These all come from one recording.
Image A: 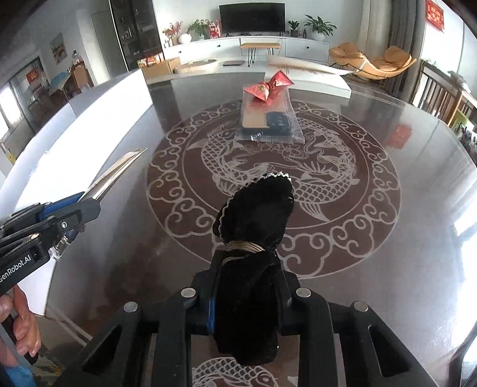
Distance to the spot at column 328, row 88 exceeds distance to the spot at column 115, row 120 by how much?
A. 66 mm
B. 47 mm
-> A
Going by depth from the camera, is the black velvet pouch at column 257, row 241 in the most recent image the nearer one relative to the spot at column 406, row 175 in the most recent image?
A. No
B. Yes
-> B
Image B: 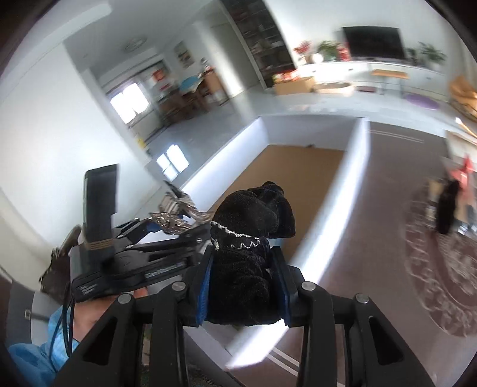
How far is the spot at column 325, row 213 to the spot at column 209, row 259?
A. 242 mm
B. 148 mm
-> B
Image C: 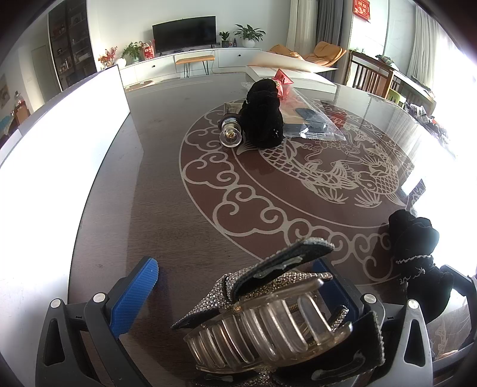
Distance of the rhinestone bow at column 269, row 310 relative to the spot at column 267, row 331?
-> 9 mm
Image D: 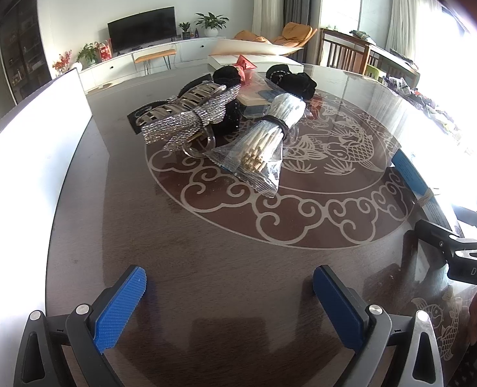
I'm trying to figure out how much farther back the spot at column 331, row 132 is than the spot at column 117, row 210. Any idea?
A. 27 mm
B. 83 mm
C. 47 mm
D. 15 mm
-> B
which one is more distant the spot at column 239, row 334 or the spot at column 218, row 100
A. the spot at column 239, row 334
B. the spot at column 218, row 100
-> B
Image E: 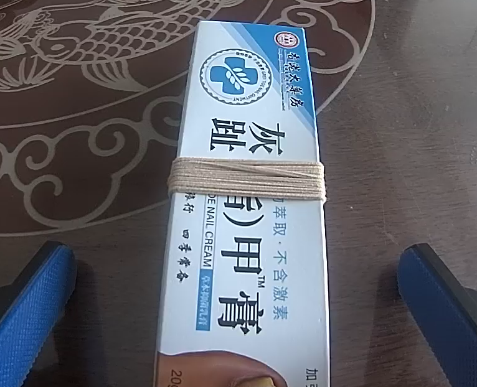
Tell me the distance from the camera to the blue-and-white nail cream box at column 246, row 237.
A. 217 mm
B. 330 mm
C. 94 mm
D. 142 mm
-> C
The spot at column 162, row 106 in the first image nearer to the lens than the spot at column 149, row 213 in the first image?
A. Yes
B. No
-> B
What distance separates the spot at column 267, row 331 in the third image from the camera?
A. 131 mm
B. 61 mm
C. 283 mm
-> B
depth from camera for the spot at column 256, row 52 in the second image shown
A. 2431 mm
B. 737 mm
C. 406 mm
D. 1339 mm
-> A
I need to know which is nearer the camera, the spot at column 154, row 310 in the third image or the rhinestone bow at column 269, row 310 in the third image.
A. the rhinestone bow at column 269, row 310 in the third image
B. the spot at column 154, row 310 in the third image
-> A
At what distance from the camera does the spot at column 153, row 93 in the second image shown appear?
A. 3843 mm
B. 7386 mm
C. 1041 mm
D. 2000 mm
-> A
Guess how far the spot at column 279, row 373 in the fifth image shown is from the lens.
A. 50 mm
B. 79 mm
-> B
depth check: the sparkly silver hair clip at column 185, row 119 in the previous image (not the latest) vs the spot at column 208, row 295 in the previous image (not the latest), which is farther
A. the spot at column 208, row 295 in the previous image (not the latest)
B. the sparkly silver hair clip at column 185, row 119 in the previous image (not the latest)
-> B
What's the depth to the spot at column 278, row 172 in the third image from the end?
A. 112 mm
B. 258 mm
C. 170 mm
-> C
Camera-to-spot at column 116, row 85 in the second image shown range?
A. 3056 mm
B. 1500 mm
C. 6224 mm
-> A
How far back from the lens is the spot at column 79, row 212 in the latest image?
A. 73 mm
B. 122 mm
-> B
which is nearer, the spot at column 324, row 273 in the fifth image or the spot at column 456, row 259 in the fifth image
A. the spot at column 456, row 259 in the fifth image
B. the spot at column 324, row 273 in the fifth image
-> B
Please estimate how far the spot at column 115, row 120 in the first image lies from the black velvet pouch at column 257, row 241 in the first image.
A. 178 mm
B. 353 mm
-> B
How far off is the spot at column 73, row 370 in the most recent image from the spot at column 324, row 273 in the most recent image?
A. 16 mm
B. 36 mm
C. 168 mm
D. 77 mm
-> D
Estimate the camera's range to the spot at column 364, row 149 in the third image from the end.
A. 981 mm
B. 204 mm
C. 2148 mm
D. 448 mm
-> B
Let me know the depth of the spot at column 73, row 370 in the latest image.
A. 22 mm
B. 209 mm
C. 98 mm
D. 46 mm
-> C
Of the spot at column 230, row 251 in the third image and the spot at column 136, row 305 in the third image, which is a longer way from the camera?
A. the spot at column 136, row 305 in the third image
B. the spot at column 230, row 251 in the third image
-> B
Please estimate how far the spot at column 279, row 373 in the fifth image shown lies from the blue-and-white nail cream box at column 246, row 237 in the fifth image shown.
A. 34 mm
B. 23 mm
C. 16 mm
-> A
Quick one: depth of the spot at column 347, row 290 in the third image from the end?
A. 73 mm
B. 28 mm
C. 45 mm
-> A
